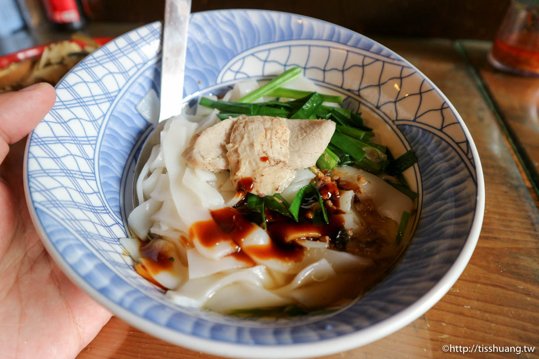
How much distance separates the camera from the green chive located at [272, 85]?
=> 0.20 m
